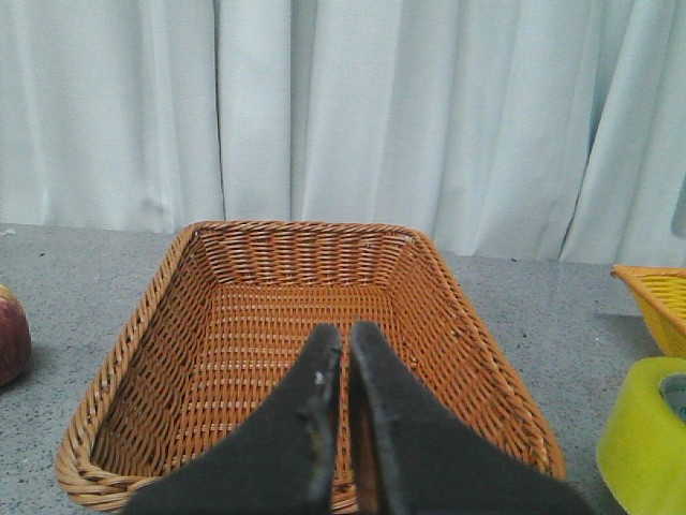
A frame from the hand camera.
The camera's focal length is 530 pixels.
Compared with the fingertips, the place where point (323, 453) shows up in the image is lower.
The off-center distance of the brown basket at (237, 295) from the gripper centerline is 94 mm to the left.
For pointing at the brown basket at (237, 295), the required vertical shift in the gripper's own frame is down.
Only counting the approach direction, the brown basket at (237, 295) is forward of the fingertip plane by 348 mm.
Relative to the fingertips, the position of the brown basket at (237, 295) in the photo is higher.
